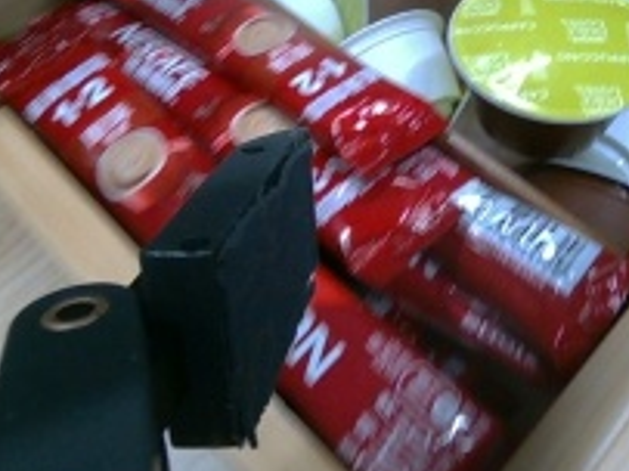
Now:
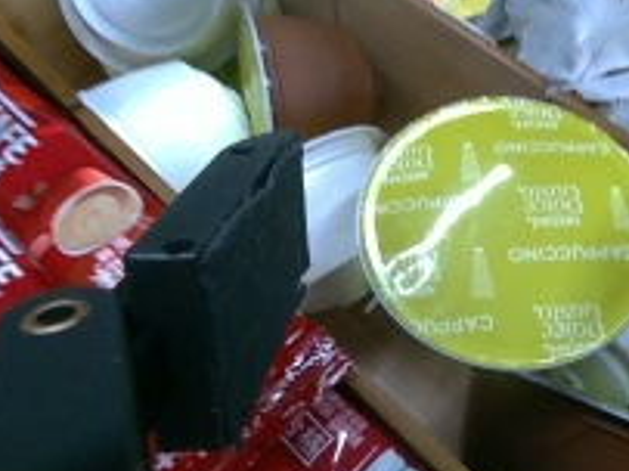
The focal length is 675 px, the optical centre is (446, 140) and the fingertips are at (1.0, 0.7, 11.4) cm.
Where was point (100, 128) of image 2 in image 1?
out of view
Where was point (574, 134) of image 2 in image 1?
out of view
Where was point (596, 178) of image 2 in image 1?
[616, 17]
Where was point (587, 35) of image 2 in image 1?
out of view
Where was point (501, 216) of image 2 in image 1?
[550, 35]
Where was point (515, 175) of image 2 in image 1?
[559, 12]
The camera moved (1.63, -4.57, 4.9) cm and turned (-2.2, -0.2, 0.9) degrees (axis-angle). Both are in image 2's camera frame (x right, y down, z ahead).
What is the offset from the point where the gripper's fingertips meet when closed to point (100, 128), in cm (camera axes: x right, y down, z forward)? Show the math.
Match in image 1: out of view, so can't triangulate
Estimated depth ~ 13.5 cm
Right of the camera = (x - centre x) * depth / focal length = (100 - 446) * 13.5 / 675 = -6.9 cm
Down from the camera = (y - centre y) * depth / focal length = (128 - 140) * 13.5 / 675 = -0.2 cm
From the fingertips = (right, down, depth) - fingertips = (-6.9, -0.2, 13.5) - (1.0, 0.7, 11.4) = (-7.9, -0.9, 2.1) cm
Between the fingers? no
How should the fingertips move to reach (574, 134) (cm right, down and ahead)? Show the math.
Match in image 1: out of view, so can't triangulate
Estimated depth ~ 12.8 cm
Right of the camera = (x - centre x) * depth / focal length = (574 - 446) * 12.8 / 675 = 2.4 cm
Down from the camera = (y - centre y) * depth / focal length = (134 - 140) * 12.8 / 675 = -0.1 cm
From the fingertips = (right, down, depth) - fingertips = (2.4, -0.1, 12.8) - (1.0, 0.7, 11.4) = (1.4, -0.8, 1.4) cm
Between the fingers? no
